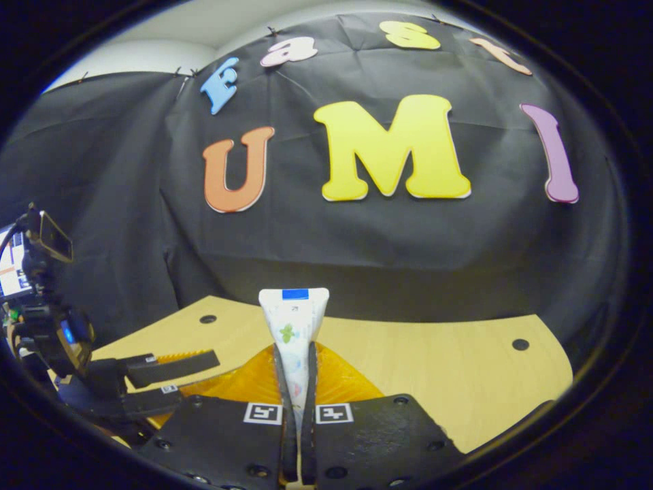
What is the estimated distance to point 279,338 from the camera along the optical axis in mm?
123

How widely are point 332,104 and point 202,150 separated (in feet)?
1.681

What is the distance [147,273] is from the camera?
2.188 feet

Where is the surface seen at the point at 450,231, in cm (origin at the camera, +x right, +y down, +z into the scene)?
(27.6, -4.1, 44.3)

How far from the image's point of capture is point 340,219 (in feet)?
1.792

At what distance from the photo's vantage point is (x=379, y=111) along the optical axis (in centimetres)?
45.1

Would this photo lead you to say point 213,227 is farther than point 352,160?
Yes

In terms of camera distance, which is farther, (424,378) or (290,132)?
(290,132)

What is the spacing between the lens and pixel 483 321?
1.495ft

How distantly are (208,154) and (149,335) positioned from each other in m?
0.709

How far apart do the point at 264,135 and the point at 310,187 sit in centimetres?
25.1

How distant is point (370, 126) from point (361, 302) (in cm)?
49.9

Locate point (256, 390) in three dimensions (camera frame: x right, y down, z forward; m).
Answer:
(-0.029, 0.073, 0.076)

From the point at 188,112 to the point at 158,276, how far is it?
808mm

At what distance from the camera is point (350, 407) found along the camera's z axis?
6.2 centimetres

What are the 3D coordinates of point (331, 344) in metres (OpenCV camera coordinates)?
(0.017, 0.252, 0.465)

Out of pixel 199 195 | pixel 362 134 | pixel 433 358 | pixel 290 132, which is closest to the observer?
pixel 433 358

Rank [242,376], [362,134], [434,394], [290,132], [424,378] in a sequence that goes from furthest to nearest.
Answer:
[290,132] → [362,134] → [424,378] → [434,394] → [242,376]

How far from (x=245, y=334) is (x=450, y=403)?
498mm

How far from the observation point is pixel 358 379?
0.294 feet

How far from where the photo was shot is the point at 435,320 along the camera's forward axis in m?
0.494

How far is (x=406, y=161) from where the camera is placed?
45.8cm

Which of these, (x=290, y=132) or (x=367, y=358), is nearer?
(x=367, y=358)
